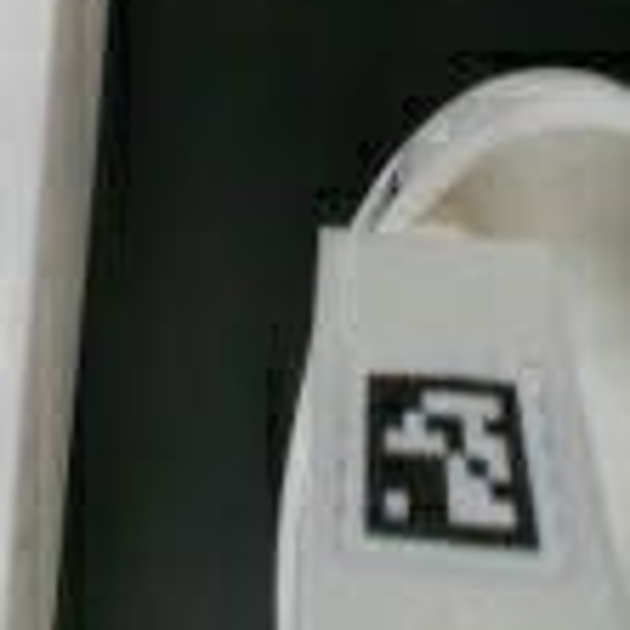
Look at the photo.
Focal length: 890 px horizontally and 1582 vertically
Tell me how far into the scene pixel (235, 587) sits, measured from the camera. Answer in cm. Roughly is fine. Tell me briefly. It's about 19 cm away.
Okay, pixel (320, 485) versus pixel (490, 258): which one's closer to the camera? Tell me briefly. Pixel (320, 485), it seems.
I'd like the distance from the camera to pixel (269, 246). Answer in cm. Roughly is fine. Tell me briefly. Roughly 18 cm.
